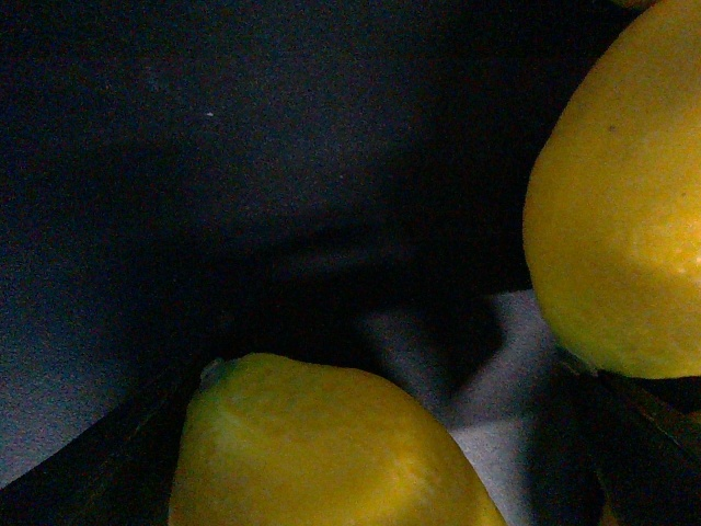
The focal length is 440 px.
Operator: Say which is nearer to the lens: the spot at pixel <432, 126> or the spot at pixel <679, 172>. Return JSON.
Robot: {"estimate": "spot at pixel <679, 172>"}
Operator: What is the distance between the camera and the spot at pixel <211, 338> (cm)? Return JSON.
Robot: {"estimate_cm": 9.8}
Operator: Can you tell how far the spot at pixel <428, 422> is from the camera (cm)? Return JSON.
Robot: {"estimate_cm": 7.9}
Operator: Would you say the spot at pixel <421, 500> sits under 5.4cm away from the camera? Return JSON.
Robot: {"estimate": false}
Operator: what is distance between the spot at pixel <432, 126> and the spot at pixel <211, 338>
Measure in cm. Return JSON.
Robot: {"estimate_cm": 7.1}
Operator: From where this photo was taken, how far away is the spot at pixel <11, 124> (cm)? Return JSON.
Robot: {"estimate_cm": 8.7}
